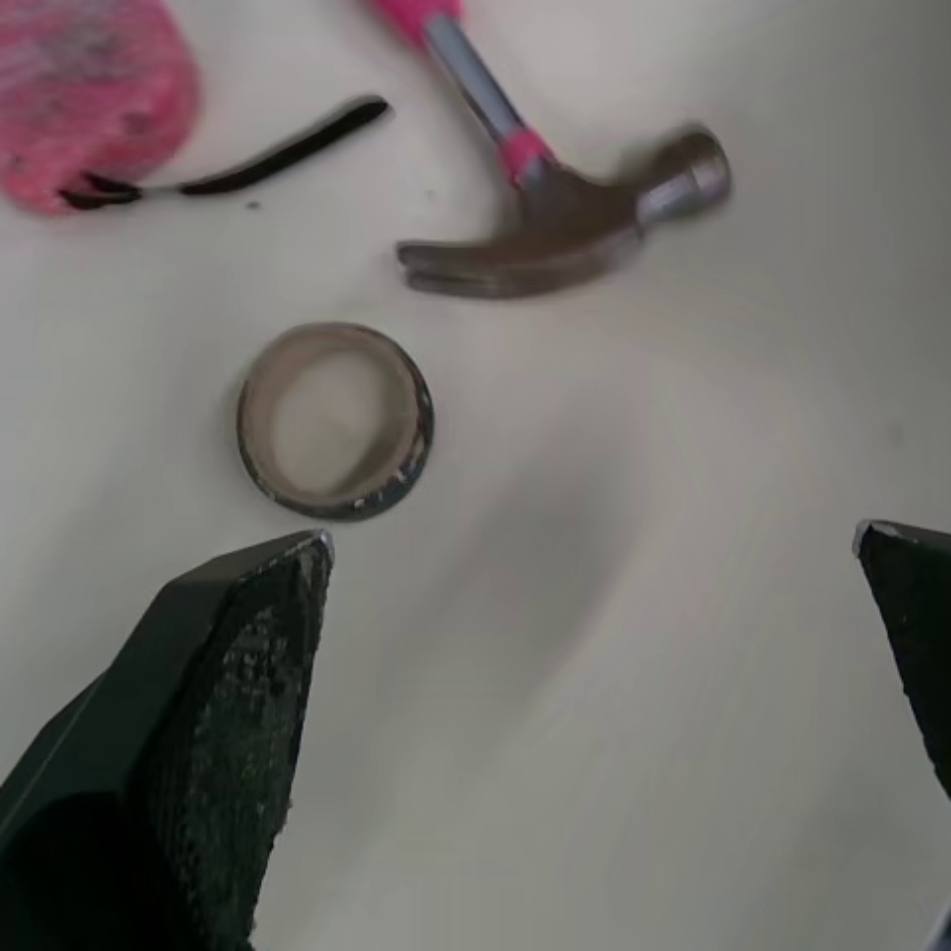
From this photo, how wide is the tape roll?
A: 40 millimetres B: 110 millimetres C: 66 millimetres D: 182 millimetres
A: 40 millimetres
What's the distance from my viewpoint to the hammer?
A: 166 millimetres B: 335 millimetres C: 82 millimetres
A: 166 millimetres
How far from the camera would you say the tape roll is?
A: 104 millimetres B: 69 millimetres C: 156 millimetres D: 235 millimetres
C: 156 millimetres
